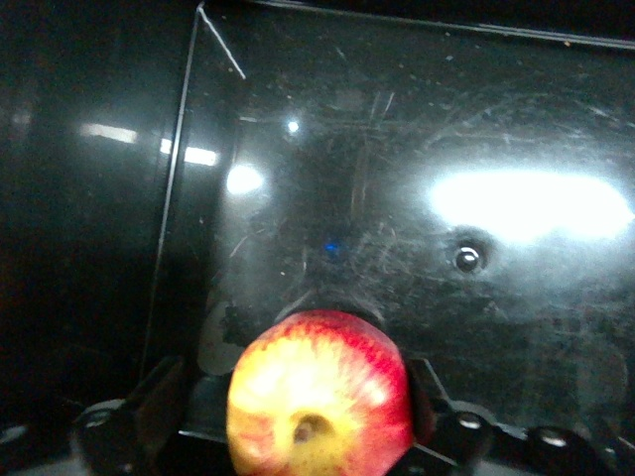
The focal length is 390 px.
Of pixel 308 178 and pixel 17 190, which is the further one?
pixel 308 178

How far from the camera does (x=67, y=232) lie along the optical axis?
0.13 metres

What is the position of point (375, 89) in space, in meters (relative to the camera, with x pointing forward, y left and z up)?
(0.182, -0.026, 0.073)

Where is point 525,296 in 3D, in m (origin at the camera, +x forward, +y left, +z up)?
(0.176, -0.094, -0.025)

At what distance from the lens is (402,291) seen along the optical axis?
0.18 meters

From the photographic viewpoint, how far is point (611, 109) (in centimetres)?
17.4

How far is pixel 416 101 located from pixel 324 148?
48 mm

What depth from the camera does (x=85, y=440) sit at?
0.10m

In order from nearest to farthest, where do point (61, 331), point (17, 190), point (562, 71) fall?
point (17, 190) → point (61, 331) → point (562, 71)

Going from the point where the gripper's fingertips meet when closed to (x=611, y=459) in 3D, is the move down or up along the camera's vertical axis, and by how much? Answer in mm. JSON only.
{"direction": "down", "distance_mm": 35}

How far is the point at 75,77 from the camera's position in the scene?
0.413 feet

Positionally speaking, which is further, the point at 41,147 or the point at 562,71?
the point at 562,71

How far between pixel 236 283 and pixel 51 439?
0.321 feet

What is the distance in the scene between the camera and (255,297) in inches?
7.40

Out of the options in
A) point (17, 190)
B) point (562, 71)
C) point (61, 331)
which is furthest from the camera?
point (562, 71)

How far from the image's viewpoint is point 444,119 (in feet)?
0.59

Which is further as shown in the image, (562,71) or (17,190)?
(562,71)

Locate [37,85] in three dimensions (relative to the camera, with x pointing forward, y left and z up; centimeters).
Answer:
(11.3, 8.4, 4.6)

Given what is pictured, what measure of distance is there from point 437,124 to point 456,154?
0.055ft

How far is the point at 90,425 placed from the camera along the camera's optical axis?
0.11 meters

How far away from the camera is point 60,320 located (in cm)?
13.6

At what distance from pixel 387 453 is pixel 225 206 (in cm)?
12.8

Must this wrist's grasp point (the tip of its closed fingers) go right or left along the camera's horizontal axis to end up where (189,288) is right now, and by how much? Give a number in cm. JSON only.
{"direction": "left", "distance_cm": 5.5}

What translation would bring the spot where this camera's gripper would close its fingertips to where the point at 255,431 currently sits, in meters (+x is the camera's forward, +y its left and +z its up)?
(-0.046, 0.010, 0.003)

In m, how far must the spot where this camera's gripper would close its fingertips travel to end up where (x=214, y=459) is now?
0.06

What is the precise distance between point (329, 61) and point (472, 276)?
122 millimetres

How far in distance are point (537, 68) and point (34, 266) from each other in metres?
0.22
